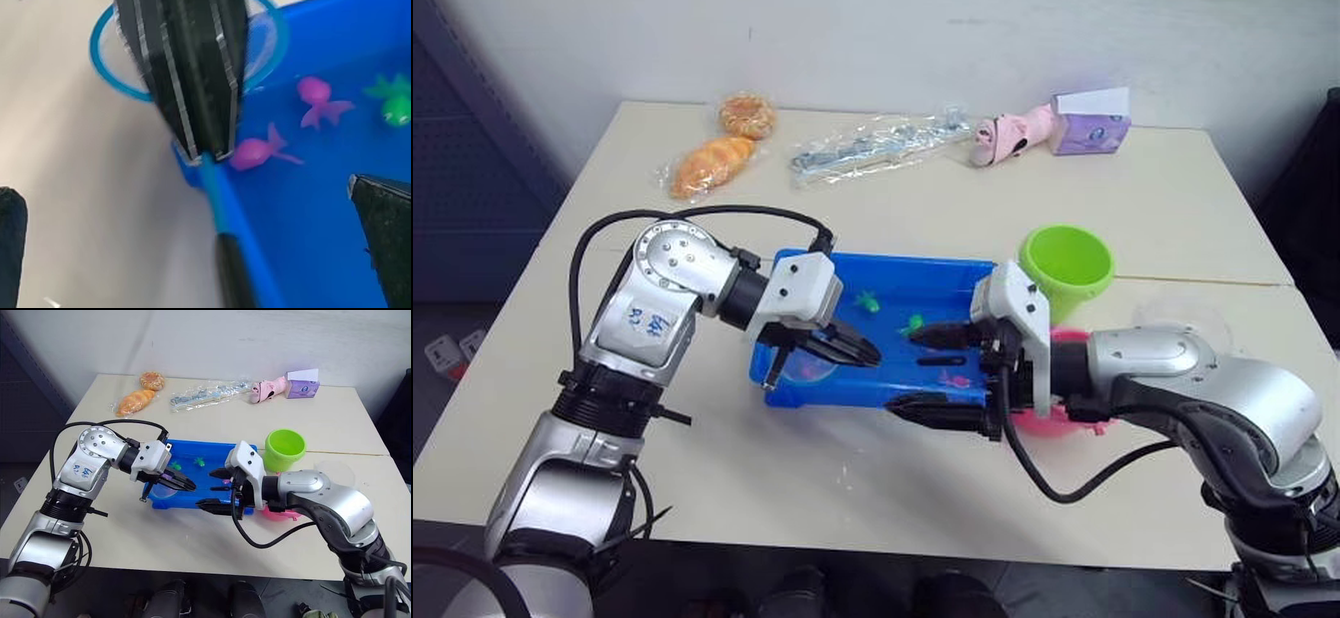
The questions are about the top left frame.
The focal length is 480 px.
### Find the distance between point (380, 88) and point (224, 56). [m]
~0.210 meters

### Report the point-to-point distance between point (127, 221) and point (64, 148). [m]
~0.086 meters

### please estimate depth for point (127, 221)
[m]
~0.293 meters

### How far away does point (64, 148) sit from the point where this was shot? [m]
~0.340 meters

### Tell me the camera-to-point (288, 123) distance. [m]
~0.305 meters

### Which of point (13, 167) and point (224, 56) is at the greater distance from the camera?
point (13, 167)

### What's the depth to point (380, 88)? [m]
~0.308 meters

